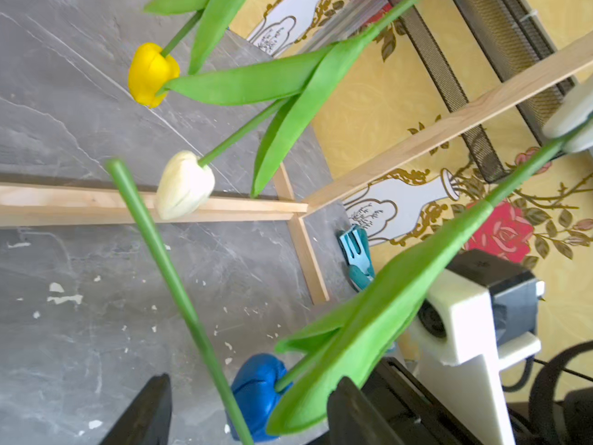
(1) In this picture, how far from the camera is the spot at <354, 245>? Answer in inches. Roughly is fine.
Solution: The picture puts the spot at <354, 245> at a depth of 25 inches.
(2) How far do you reckon the spot at <342, 154> is from the spot at <135, 111>? Answer in inches. Roughly is fine.
Solution: The direct distance between the spot at <342, 154> and the spot at <135, 111> works out to 22 inches.
(3) Range to the spot at <482, 316>? Answer in inches. Roughly is fine.
Solution: The z-distance from the camera to the spot at <482, 316> is 5 inches.
(4) Find the depth of the spot at <432, 201>. Answer in inches. Roughly is fine.
Solution: The camera sees the spot at <432, 201> at a depth of 28 inches.
(5) Tell me if the spot at <286, 311> is farther away than the spot at <135, 111>. (yes/no)
Solution: Yes.
(6) Where along the depth axis is the spot at <570, 33>, counting from the camera? Answer in inches. Roughly is fine.
Solution: The distance from the camera to the spot at <570, 33> is 24 inches.
